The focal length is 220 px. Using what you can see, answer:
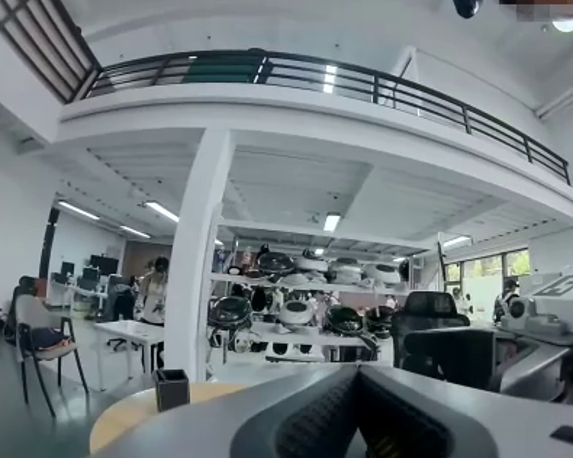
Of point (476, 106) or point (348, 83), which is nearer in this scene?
point (348, 83)

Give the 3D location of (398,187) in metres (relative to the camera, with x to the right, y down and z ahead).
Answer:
(1.496, -0.609, 2.731)

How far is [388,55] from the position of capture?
2986 millimetres

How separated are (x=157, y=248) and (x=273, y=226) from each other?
6407 mm

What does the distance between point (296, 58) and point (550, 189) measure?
12.445 feet

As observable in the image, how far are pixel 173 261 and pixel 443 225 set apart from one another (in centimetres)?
421.4

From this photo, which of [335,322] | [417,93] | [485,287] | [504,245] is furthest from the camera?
[485,287]

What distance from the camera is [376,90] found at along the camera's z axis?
219.3 cm

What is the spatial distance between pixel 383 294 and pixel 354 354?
1043 millimetres

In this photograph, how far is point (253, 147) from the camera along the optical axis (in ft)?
8.332

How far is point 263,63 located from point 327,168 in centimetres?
147.9

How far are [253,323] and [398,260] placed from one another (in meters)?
1.769

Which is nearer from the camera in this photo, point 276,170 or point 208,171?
point 208,171

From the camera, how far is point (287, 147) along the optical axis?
6.649 ft

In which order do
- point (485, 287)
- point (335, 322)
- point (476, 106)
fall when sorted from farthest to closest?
point (485, 287), point (476, 106), point (335, 322)

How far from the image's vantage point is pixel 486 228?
3.301 meters

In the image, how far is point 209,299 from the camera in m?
1.702

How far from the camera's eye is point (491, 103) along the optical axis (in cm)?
254.5

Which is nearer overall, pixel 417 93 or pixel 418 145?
pixel 418 145

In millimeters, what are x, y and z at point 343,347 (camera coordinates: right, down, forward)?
(580, 1329, 2177)

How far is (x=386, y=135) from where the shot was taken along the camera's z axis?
1.818m

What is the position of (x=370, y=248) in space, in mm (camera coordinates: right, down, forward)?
(950, 217, 2361)

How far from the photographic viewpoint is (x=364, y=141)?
1.810 m
